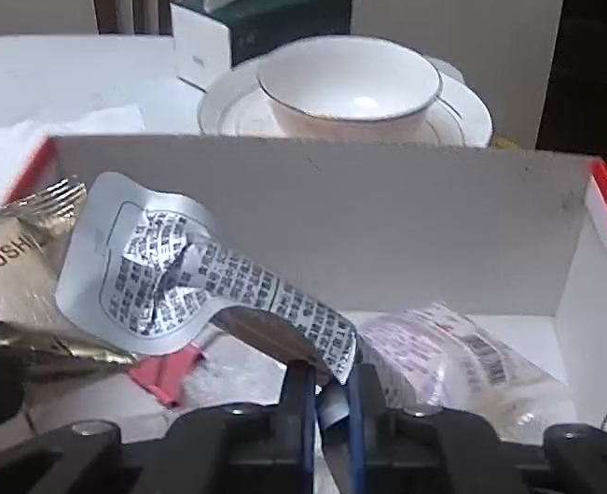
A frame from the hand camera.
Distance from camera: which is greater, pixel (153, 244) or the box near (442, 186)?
The box near (442, 186).
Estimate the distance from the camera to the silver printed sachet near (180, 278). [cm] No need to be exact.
15 centimetres.
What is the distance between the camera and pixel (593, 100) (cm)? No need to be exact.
229 centimetres.
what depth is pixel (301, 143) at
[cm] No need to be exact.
33 centimetres.
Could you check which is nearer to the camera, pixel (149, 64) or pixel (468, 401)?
Pixel (468, 401).
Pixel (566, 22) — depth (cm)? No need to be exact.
272 centimetres.
